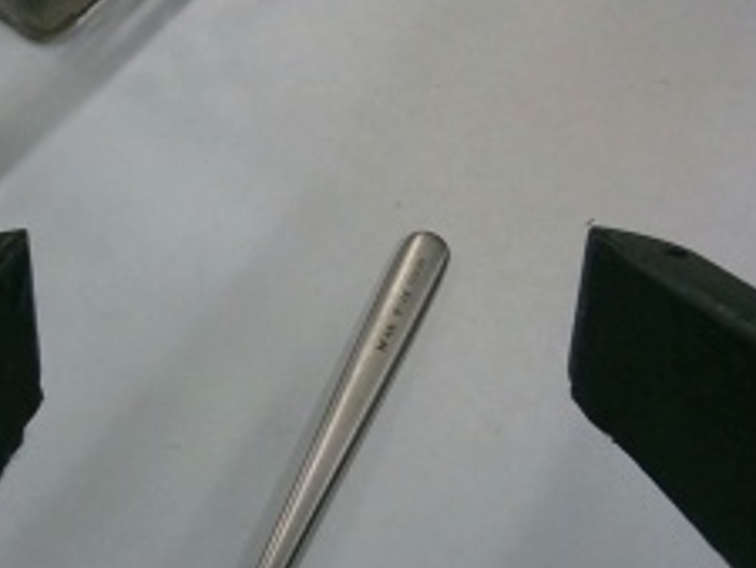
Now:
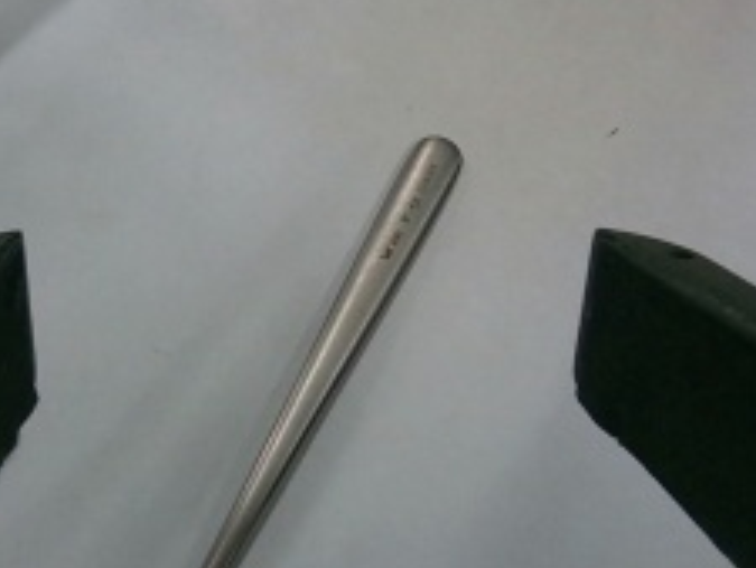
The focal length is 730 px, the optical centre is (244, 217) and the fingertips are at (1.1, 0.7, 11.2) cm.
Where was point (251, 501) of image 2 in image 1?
out of view
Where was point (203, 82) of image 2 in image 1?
[204, 184]
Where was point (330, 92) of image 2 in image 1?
[324, 191]
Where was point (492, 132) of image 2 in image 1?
[476, 226]
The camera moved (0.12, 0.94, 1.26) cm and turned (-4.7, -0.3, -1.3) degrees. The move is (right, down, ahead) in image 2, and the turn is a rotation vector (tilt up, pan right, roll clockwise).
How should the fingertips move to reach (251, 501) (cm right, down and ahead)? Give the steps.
Same point in image 1: out of view, so can't triangulate
Estimated depth ≈ 15.6 cm
Right of the camera = (x − centre x) × depth ÷ focal length = (251 − 244) × 15.6 ÷ 730 = 0.1 cm
Down from the camera = (y − centre y) × depth ÷ focal length = (501 − 217) × 15.6 ÷ 730 = 6.1 cm
From the fingertips = (right, down, depth) − fingertips = (0.1, 6.1, 15.6) − (1.1, 0.7, 11.2) = (-1.0, 5.4, 4.4) cm
Between the fingers? no
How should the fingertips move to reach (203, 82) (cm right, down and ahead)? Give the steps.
Same point in image 1: (204, 184)
Lens distortion: small
Corrected for the turn = (204, 184) rotated by (4.7, 0.3, 1.3) degrees = (209, 123)
Parallax in y = 123 − 82 = 41 px
Pixels from centre = 123 − 217 = -94 px
Depth = (focal length × move down − pixels from centre × move ahead) ÷ parallax = (730 × 0.94 − (-94) × 1.26) ÷ 41 = (686.2 − (-118.44)) ÷ 41 = 804.64 ÷ 41 = 19.6 cm
Right of the camera = (x − centre x) × depth ÷ focal length = (203 − 244) × 19.6 ÷ 730 = -1.1 cm
Down from the camera = (y − centre y) × depth ÷ focal length = (82 − 217) × 19.6 ÷ 730 = -3.6 cm
From the fingertips = (right, down, depth) − fingertips = (-1.1, -3.6, 19.6) − (1.1, 0.7, 11.2) = (-2.2, -4.3, 8.4) cm
Between the fingers? no
